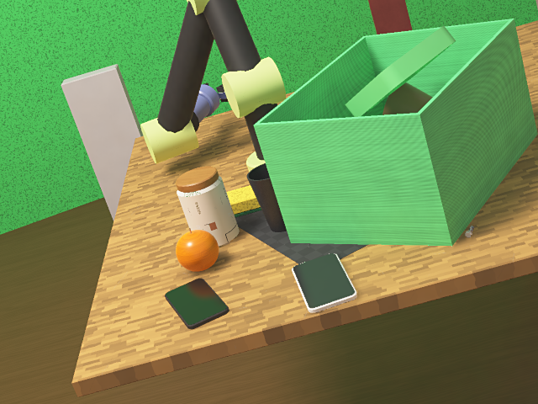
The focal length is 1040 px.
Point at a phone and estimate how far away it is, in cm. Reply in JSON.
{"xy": [196, 303], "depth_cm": 164.8}
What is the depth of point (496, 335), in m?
2.723
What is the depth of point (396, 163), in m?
1.570
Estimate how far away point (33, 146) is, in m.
4.418
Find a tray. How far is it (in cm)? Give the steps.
Pixel: (400, 71)
Opposite edges: (349, 110), (449, 34)
Span in the image = √((449 − 349)² + (110 − 34)²) = 126 px
Physical span ≈ 21.3 cm
Depth = focal length × physical span / span in the image = 1040 × 21.3 / 126 = 175.8 cm
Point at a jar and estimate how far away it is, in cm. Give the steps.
Pixel: (207, 204)
Opposite edges: (193, 169), (221, 246)
Span in the image = √((221 − 193)² + (246 − 169)²) = 82 px
Physical span ≈ 14.6 cm
Depth = focal length × physical span / span in the image = 1040 × 14.6 / 82 = 185.2 cm
